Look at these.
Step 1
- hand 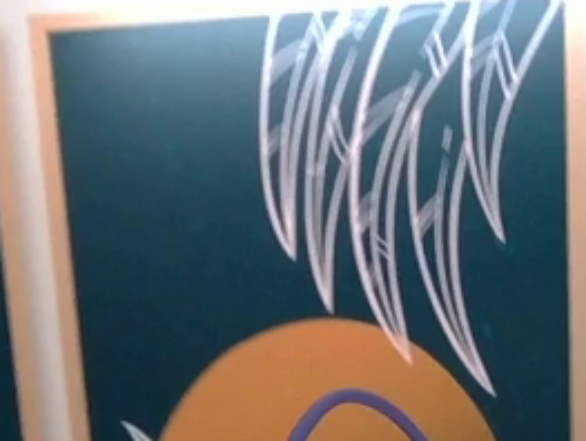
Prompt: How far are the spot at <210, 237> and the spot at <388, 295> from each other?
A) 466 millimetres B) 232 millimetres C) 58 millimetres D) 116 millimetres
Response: D

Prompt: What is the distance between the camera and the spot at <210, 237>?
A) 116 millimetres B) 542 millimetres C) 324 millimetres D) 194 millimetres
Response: B

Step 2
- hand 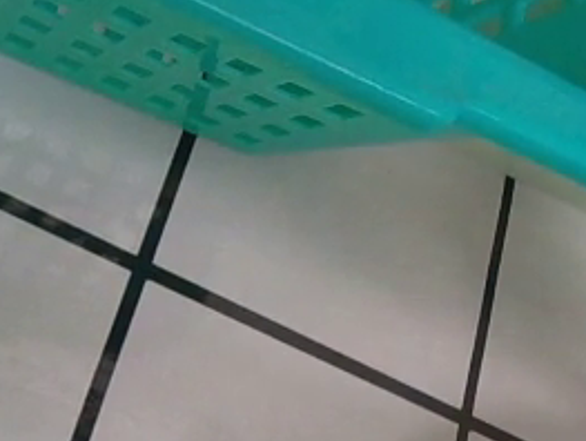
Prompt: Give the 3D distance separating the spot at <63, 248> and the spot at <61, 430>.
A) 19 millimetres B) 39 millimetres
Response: B

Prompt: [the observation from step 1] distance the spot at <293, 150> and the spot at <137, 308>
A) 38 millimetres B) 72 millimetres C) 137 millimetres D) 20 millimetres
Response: C

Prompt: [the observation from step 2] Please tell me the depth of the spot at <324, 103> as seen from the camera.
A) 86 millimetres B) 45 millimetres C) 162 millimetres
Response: C

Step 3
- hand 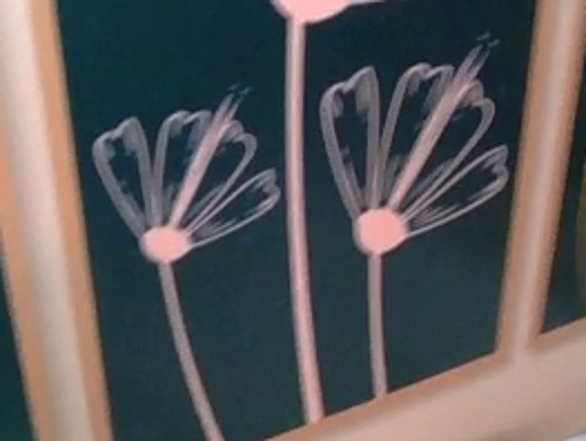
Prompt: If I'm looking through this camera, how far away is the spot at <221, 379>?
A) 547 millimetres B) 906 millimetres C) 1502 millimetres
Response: A

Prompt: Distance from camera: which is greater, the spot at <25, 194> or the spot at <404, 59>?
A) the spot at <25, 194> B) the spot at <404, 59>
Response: B

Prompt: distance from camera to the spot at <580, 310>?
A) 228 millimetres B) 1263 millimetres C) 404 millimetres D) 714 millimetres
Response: D

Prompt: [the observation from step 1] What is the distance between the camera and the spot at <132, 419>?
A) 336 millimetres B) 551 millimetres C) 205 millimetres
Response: B

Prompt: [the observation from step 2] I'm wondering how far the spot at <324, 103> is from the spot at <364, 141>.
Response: 22 millimetres

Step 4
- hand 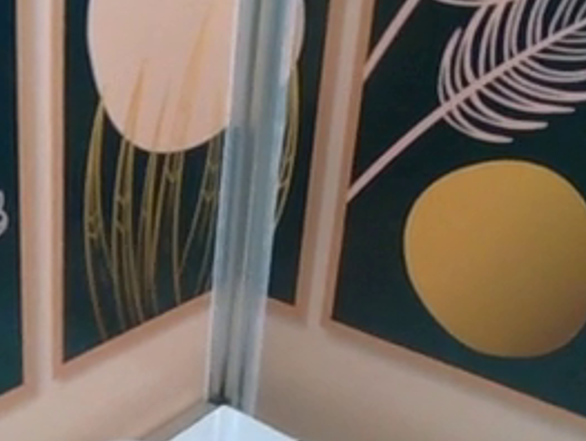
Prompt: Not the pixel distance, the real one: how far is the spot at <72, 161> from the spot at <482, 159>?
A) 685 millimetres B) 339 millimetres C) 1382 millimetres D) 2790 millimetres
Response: B

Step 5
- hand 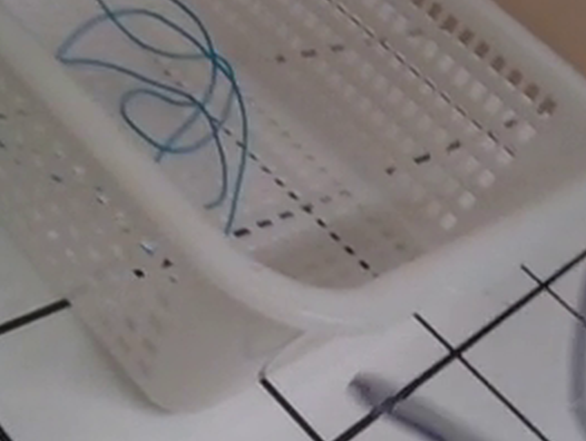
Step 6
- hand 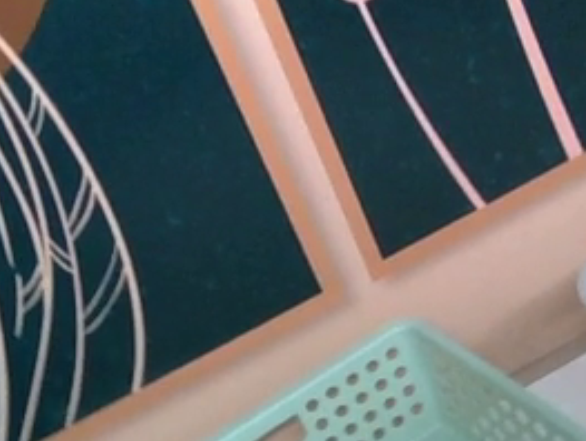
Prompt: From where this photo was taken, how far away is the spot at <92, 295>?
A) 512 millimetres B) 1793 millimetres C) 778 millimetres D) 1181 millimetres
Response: A

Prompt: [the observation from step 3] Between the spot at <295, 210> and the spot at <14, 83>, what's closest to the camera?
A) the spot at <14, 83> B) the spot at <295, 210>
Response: A

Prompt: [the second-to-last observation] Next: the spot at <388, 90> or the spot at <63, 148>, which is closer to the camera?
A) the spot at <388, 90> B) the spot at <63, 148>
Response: B

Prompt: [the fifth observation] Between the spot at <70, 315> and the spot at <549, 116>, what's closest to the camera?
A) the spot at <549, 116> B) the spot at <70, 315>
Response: B

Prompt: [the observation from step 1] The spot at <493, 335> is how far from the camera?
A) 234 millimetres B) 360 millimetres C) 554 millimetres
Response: C

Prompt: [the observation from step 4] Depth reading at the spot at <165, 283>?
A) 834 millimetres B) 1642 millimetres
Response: A

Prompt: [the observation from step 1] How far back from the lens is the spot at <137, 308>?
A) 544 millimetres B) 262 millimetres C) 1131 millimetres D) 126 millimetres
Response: A

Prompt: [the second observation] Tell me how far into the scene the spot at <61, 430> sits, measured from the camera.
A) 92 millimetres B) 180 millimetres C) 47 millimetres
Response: B

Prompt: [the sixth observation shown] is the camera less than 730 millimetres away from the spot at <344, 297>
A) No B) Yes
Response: B

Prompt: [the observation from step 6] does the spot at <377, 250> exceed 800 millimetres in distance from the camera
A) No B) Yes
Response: A

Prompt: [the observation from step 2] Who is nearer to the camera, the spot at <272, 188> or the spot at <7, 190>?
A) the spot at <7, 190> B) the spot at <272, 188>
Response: A

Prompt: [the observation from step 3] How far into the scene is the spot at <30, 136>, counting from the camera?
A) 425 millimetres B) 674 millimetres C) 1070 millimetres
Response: A

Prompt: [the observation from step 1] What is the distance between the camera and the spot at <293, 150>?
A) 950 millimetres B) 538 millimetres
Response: B

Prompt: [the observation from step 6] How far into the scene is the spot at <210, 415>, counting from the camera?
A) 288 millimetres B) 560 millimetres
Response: B

